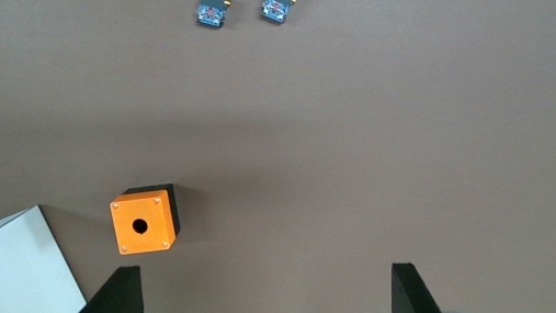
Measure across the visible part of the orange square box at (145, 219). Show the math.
Real size ≈ 8.7 cm
Edges: (114, 225), (177, 214)
Size in pixels = √((177 - 114)² + (225 - 214)²) = 64 px
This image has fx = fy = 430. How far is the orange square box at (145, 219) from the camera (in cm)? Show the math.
Depth = focal length · real size / size in pixels = 430 · 8.7 / 64 = 58.5 cm
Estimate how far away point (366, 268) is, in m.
0.671
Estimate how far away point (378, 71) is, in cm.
62.3
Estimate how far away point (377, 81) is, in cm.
62.6
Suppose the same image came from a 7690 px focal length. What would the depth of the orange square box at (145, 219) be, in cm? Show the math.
Depth = focal length · real size / size in pixels = 7690 · 8.7 / 64 = 1045.4 cm
